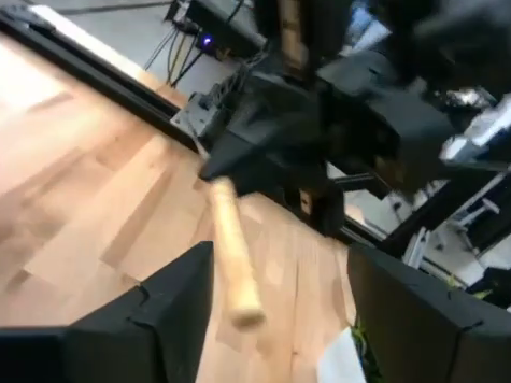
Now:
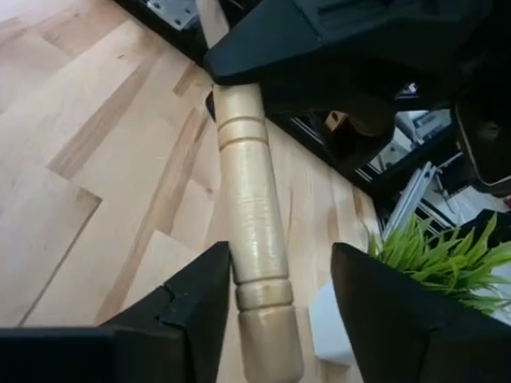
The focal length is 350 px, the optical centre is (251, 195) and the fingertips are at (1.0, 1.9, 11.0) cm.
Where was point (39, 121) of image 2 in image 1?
[93, 224]
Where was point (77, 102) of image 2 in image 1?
[120, 206]
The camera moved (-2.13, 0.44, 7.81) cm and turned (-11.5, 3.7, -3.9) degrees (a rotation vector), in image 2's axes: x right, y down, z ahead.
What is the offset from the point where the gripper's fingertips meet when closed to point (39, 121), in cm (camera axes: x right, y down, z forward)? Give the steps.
Match in image 1: (93, 224)
Lens distortion: small, but the point shifts too little to triangulate reliably
Depth ~ 26.4 cm
Right of the camera ~ -16.2 cm
Down from the camera ~ -5.7 cm
Offset = (right, down, depth) - fingertips = (-16.2, -5.7, 26.4) - (1.0, 1.9, 11.0) = (-17.2, -7.6, 15.4) cm
Would the fingertips close on that exact spot? no
